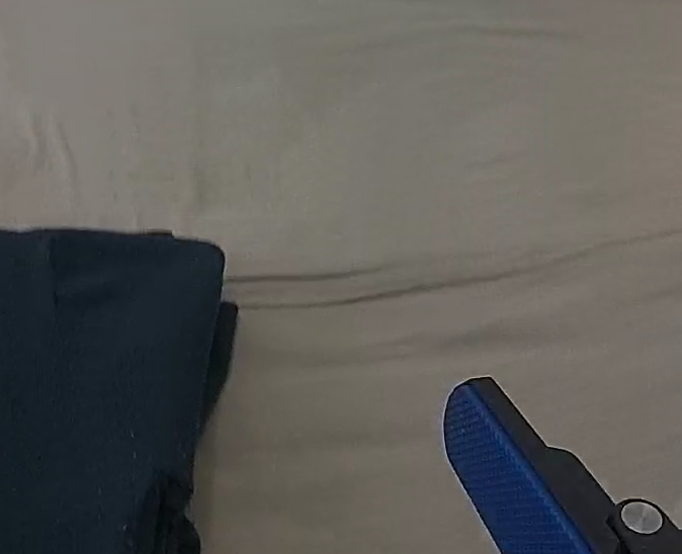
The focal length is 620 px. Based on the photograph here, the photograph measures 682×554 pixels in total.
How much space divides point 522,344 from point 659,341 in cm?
8.8

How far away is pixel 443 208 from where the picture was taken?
1.261 feet

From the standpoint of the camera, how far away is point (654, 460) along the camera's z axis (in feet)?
0.907

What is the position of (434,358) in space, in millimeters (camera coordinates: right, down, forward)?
(48, 41, 312)

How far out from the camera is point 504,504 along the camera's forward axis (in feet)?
0.308

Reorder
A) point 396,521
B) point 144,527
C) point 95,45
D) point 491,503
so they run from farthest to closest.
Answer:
point 95,45, point 396,521, point 144,527, point 491,503

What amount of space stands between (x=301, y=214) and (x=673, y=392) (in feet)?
0.802

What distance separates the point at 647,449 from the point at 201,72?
16.51 inches

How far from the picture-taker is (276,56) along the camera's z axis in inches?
19.61

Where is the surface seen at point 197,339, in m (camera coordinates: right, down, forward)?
(-0.062, 0.028, 0.267)

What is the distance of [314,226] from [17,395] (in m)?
0.195

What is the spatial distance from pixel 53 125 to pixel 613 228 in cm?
40.7

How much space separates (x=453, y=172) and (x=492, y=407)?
321mm

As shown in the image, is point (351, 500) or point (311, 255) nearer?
point (351, 500)

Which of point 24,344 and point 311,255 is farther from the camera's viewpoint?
point 311,255

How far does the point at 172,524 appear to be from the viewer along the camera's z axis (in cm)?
21.5

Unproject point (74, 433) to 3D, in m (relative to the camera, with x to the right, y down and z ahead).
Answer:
(-0.104, 0.066, 0.230)

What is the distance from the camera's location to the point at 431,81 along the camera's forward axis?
48.4 centimetres

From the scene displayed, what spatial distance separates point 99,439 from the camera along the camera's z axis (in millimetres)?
227

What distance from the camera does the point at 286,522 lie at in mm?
249

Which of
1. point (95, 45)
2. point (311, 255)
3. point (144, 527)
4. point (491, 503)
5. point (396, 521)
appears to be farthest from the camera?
point (95, 45)

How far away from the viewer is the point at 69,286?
28.9 cm

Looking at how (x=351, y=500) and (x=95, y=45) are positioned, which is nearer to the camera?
(x=351, y=500)
